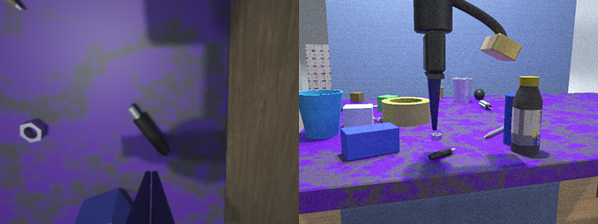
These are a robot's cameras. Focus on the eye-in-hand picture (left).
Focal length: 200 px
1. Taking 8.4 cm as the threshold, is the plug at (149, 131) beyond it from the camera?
yes
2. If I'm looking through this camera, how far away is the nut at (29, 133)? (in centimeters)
16.5 cm, roughly.
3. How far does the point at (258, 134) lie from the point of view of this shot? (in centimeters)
It's roughly 112.4 cm from the lens.
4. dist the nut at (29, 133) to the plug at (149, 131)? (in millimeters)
99 mm
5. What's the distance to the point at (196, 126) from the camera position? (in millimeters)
163 mm from the camera.
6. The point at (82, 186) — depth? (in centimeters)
Depth: 19.0 cm.
